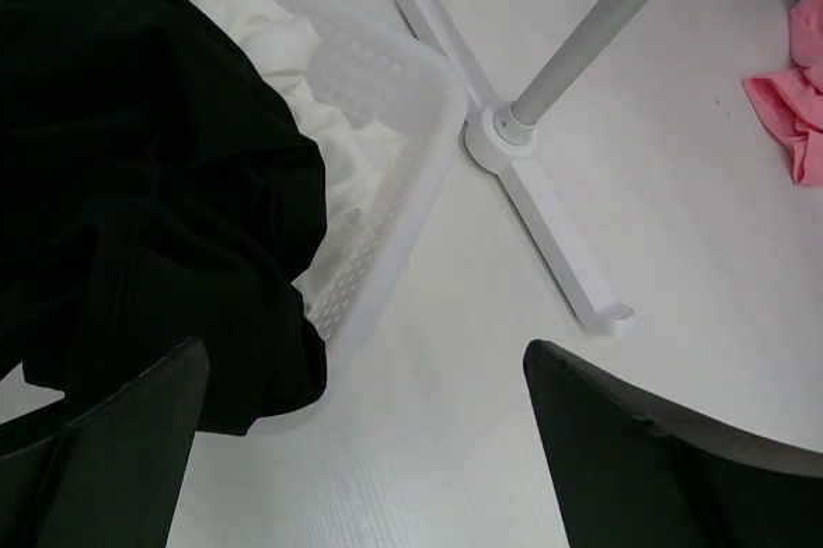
> Depth check: is the black garment seen at (126, 206) closer to or farther from the camera than the translucent basket seen at (372, 70) is? Answer closer or farther.
Closer
> In this image, would the black garment seen at (126, 206) be right or left of the translucent basket seen at (372, 70)?
Left
> Which is it in the photo: is the translucent basket seen at (372, 70) up or down from the black garment seen at (126, 206)?
Up
